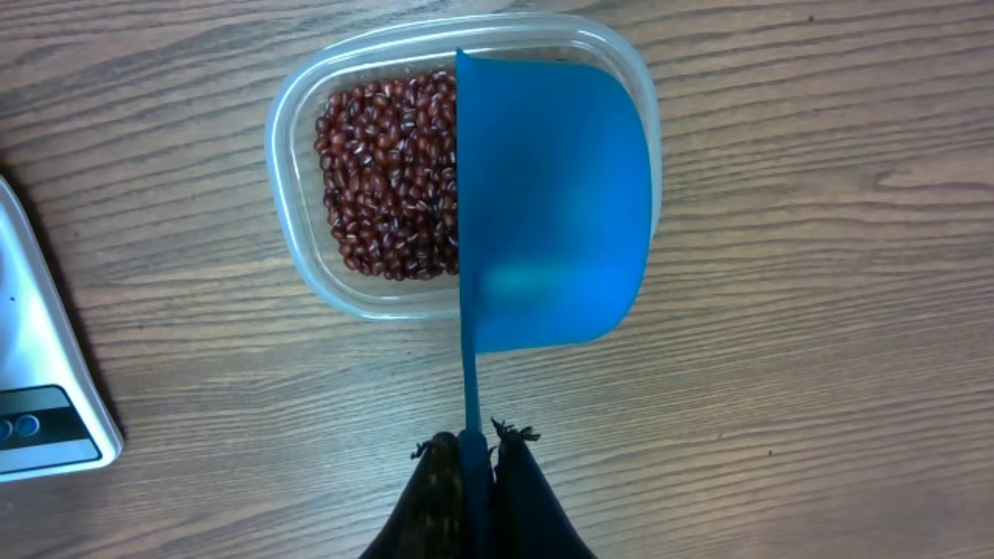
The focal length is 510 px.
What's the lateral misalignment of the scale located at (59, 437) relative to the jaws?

Left by 0.247 m

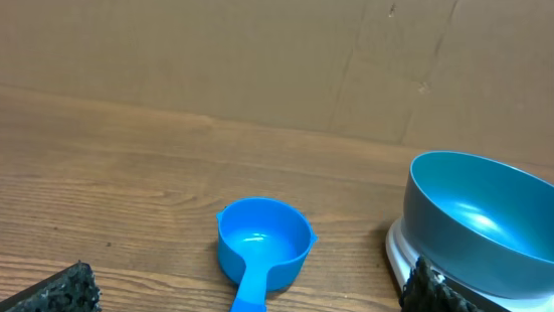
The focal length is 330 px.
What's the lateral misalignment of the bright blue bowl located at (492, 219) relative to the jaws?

Right by 0.265 m

